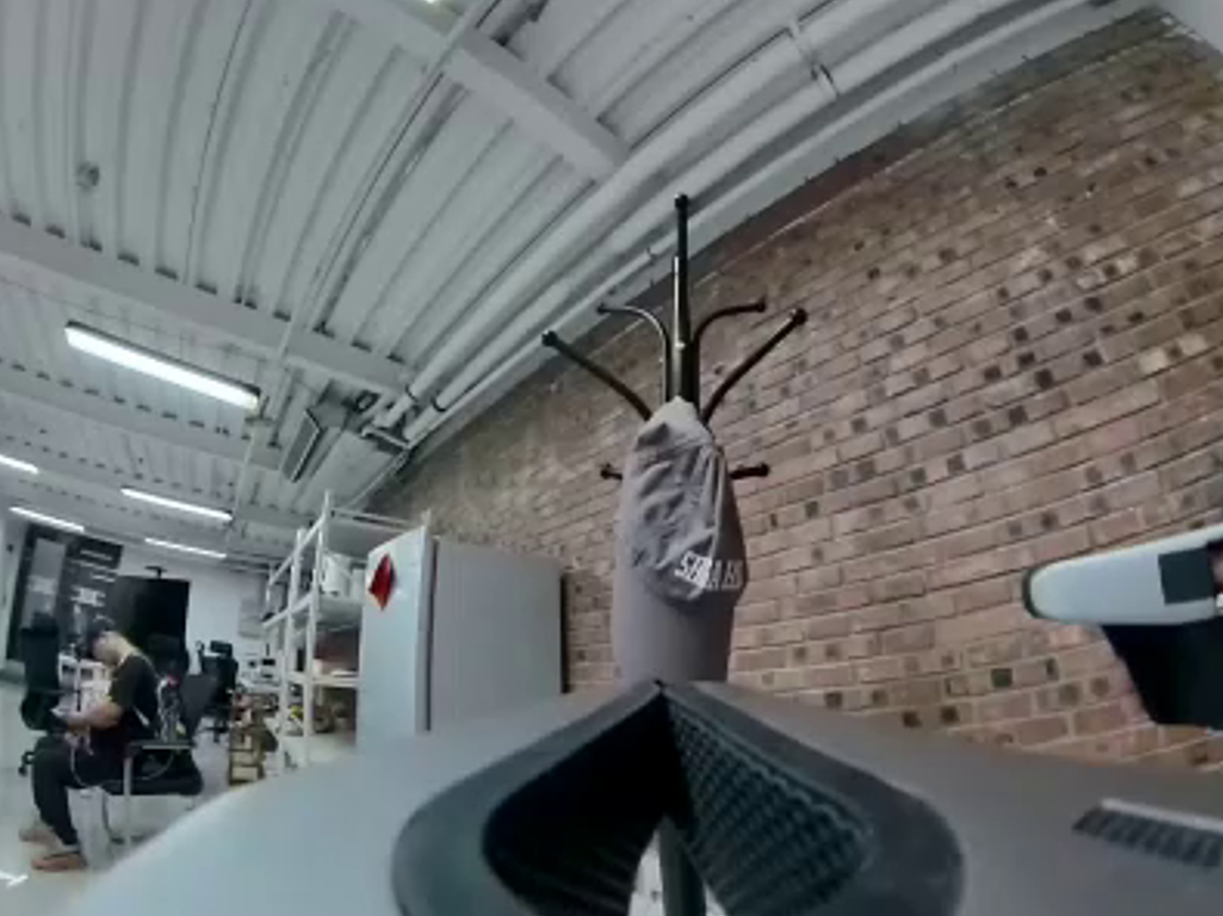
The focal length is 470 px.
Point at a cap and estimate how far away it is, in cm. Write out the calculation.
Position in the image: (679, 546)
Edge pixels: (616, 539), (743, 546)
Span in the image = √((743 - 616)² + (546 - 539)²) = 127 px
Actual span ≈ 11.8 cm
Depth = focal length · actual span / span in the image = 470 · 11.8 / 127 = 43.7 cm
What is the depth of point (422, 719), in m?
1.123
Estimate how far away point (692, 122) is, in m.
1.280
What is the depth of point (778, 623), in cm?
116.1
